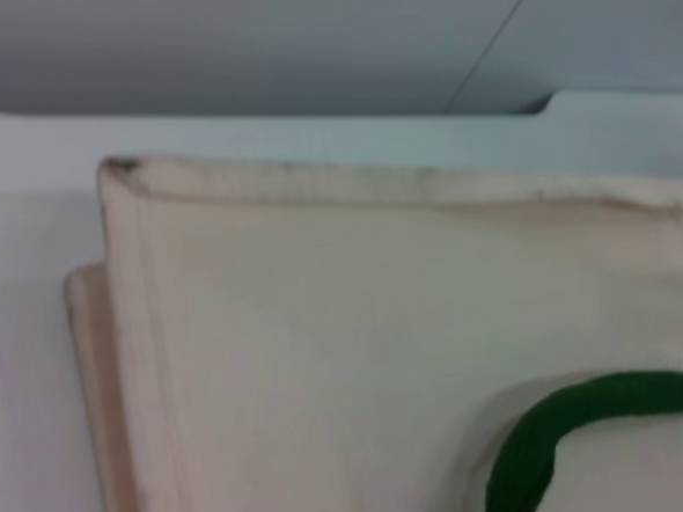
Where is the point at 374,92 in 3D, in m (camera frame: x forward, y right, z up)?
(0.484, 0.023, 0.112)

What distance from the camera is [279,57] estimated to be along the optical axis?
42.7 cm

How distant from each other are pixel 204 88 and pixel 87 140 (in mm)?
96

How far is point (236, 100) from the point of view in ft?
1.491

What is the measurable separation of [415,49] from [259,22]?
0.351 ft

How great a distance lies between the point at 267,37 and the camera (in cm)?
41.0

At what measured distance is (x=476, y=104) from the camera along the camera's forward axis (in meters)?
0.529

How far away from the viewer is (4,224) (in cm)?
32.9

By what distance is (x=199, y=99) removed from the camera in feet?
1.458

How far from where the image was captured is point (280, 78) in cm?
44.4

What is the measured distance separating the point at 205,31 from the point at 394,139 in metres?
0.129

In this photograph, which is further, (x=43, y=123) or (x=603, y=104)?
(x=603, y=104)

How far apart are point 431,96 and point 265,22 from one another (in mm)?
152

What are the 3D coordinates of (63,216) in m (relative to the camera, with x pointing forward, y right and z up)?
(0.342, -0.134, 0.019)

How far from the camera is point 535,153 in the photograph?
0.489 metres

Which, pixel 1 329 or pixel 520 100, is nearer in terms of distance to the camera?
pixel 1 329

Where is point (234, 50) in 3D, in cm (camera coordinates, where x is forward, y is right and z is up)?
(41.3, -6.2, 11.9)

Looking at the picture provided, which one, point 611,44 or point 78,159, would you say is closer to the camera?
point 78,159

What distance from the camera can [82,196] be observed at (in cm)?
35.0

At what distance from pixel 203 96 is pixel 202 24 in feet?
0.198

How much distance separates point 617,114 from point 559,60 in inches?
3.02
